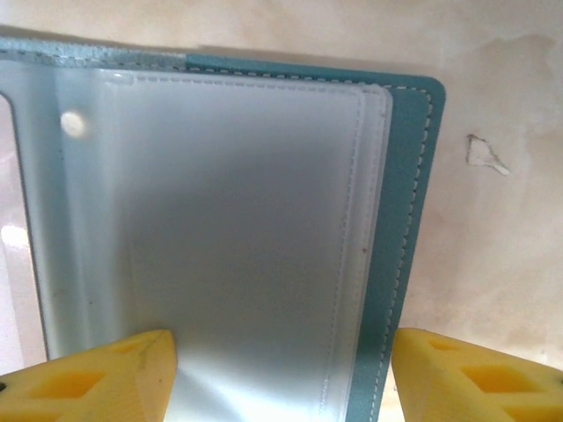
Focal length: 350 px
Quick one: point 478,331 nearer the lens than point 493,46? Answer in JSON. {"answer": false}
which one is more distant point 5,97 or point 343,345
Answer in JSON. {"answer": "point 343,345"}
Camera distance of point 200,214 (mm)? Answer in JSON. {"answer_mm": 84}
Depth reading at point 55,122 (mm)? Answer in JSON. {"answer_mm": 74}
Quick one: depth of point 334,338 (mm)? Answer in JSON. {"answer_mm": 100}
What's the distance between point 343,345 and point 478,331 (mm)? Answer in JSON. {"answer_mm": 45}
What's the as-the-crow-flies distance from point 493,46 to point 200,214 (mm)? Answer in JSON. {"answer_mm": 82}
